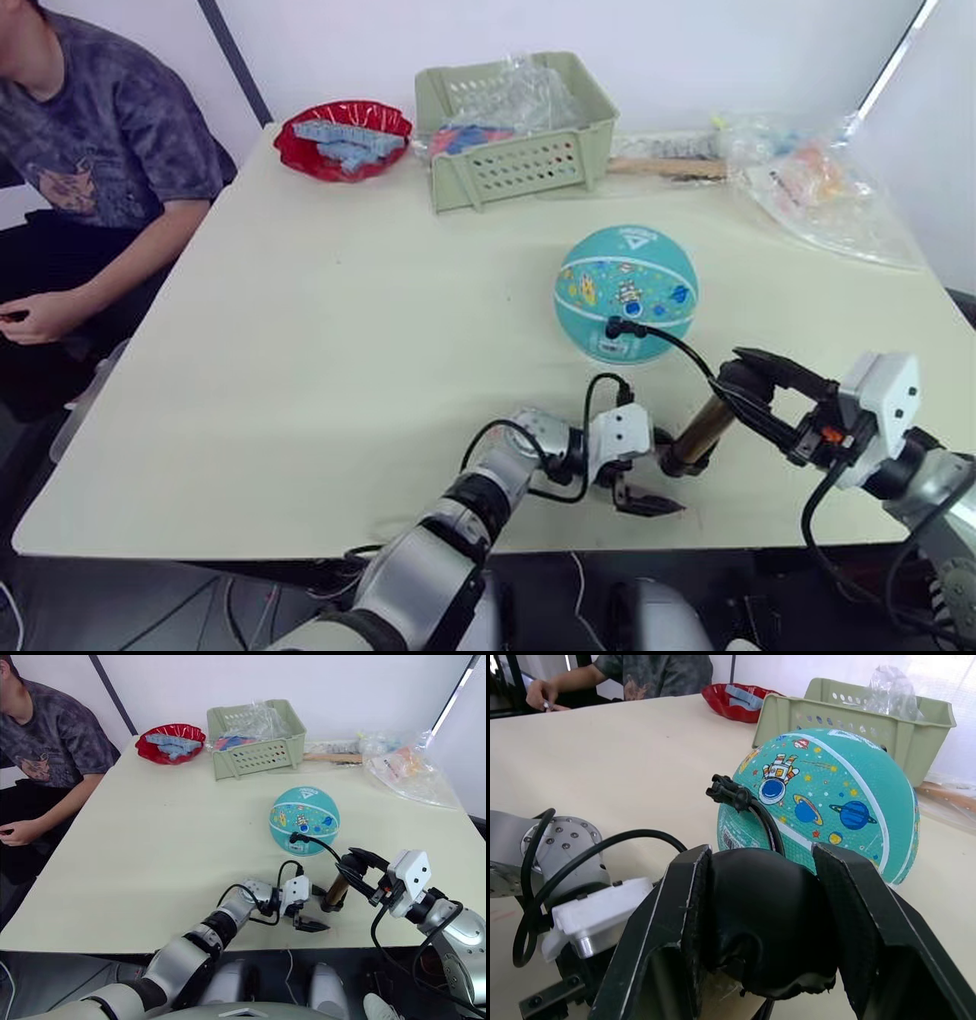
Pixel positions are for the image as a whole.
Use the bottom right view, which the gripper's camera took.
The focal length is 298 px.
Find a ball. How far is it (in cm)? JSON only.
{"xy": [832, 799], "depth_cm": 20.3}
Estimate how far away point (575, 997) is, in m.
0.180
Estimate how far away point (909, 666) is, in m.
0.659
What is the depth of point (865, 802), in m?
0.200
